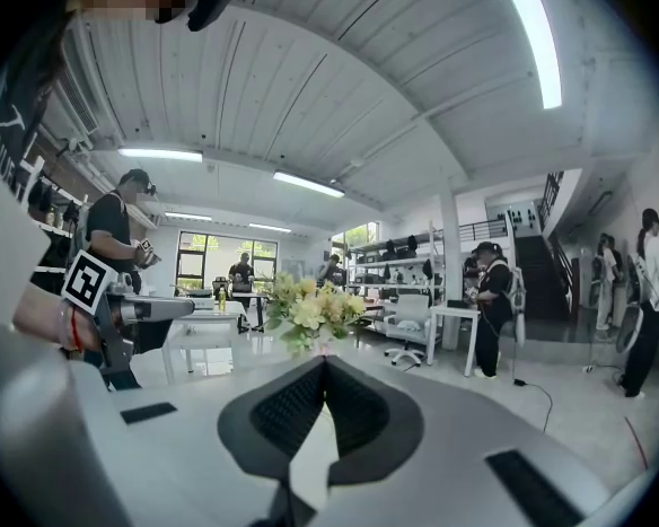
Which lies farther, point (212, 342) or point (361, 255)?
point (361, 255)

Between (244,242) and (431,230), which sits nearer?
(431,230)

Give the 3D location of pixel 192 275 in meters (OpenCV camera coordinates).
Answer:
(-4.362, 0.350, 4.528)

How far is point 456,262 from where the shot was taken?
2.38 meters

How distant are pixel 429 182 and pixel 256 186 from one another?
3.38 m

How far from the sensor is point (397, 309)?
2.36 m

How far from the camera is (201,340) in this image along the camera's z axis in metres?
1.04

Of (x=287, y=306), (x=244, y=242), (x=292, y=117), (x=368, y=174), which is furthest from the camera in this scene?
(x=244, y=242)

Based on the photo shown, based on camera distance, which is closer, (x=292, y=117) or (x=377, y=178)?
(x=292, y=117)

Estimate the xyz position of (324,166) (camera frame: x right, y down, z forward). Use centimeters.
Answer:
(-8.6, -162.9, 263.7)

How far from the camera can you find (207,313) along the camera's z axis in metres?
1.06

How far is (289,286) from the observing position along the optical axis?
345mm

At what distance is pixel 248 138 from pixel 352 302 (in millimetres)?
2675

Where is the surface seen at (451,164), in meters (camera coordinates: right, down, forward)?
(1.783, -1.479, 1.976)

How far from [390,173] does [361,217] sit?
192.2 cm

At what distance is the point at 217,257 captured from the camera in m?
4.84

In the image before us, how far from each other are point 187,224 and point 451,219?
22.467 feet

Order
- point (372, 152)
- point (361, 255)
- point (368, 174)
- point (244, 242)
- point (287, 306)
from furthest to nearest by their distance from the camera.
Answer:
point (244, 242)
point (361, 255)
point (368, 174)
point (372, 152)
point (287, 306)

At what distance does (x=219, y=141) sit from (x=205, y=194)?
176.4cm

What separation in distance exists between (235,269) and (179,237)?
2950 mm

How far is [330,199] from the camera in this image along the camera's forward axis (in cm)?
375.6

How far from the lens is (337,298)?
0.34 m

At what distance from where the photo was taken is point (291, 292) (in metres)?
0.34
